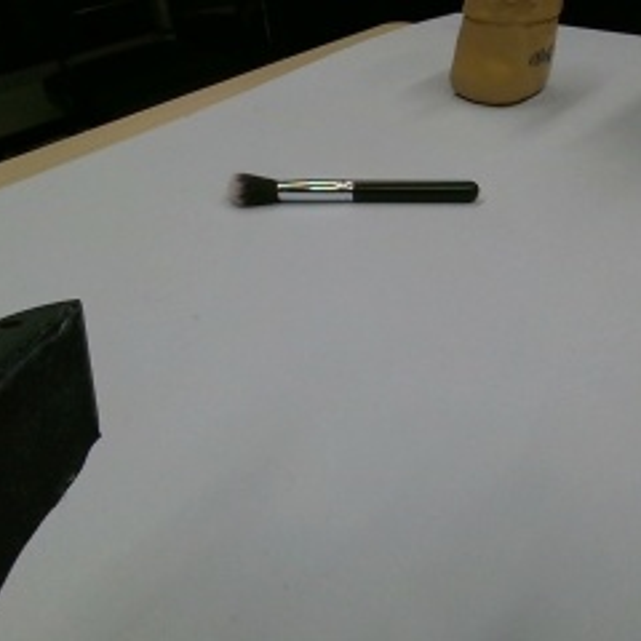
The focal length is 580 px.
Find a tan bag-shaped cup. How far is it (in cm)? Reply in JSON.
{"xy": [508, 33], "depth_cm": 42.3}
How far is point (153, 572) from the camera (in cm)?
18.0
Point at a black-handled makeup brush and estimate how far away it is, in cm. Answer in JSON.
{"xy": [255, 190], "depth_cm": 35.4}
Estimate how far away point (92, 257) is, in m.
0.325
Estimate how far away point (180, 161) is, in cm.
41.8
